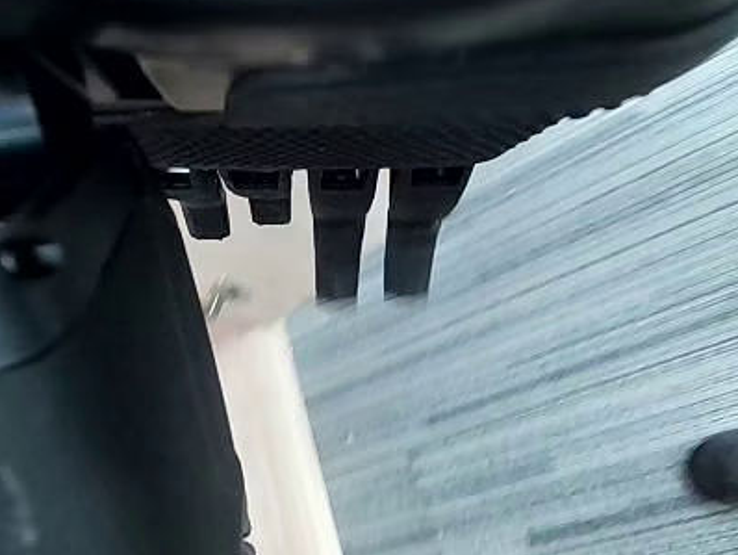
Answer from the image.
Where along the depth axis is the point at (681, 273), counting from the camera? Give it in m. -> About 0.573 meters
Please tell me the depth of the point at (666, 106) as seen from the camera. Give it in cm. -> About 62.4 centimeters
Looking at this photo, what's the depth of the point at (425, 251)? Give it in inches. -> About 5.1 inches
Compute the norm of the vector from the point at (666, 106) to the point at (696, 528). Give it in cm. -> About 41.1 centimeters
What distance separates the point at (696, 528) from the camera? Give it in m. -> About 0.507 meters
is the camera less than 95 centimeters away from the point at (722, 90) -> Yes
